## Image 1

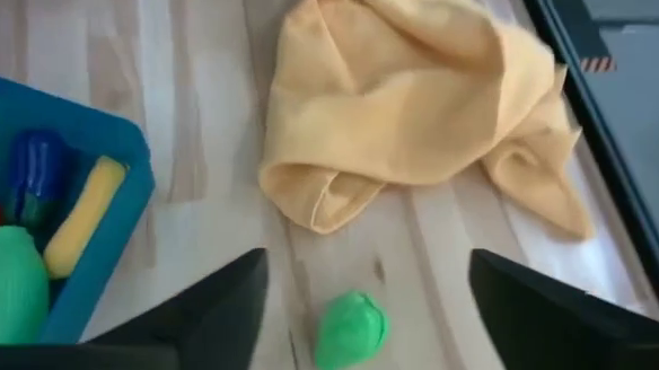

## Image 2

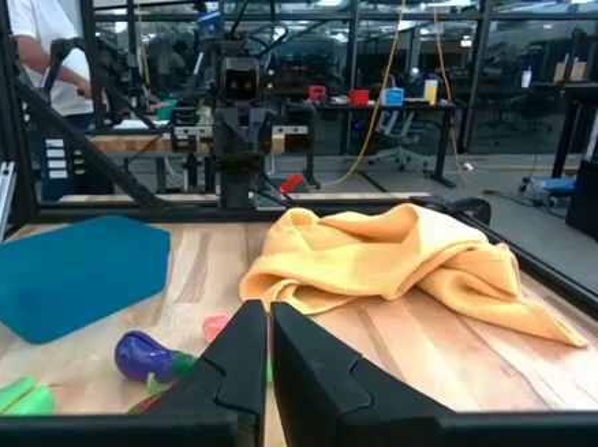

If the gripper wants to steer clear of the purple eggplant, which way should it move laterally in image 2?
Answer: Right.
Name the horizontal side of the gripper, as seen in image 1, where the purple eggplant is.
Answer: Left.
